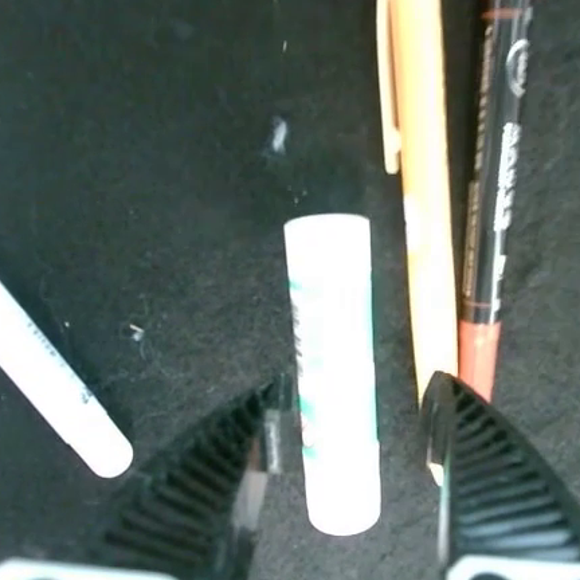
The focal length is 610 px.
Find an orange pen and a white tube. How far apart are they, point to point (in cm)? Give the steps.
Orange pen: pixel (420, 188), depth ≈ 15.4 cm
White tube: pixel (330, 376), depth ≈ 14.5 cm
Offset across the image ≈ 5.2 cm
Depth offset = 15.4 - 14.5 = 0.9 cm
Straight-line distance = sqrt(offset across the image^2 + depth offset^2) = sqrt(5.2^2 + 0.9^2) = 5.3 cm
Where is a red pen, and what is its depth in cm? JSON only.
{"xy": [498, 188], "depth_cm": 15.7}
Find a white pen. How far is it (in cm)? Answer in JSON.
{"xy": [3, 336], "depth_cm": 16.2}
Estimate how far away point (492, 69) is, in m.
0.15
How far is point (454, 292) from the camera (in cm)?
16.8
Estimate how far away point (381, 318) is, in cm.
17.2
